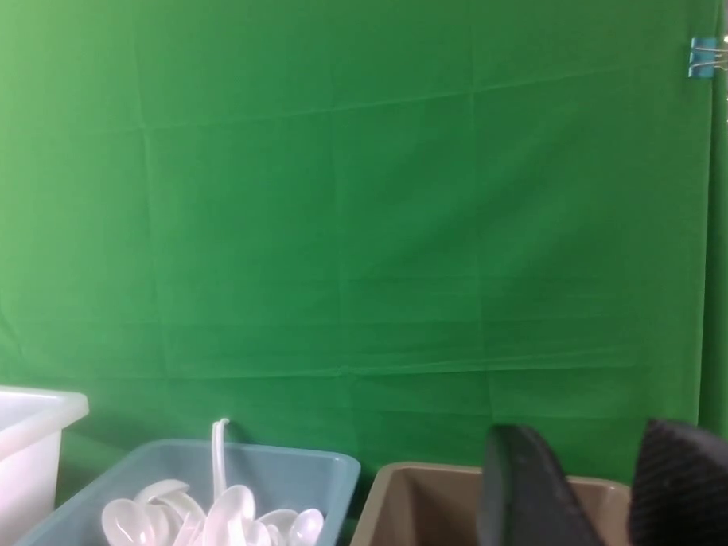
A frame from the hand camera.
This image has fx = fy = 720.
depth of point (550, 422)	66.0 cm
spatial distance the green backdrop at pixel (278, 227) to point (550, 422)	30.2 cm
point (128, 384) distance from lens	71.9 cm
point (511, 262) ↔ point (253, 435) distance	30.4 cm
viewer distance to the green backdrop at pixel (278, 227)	65.4 cm
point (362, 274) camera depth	65.3 cm
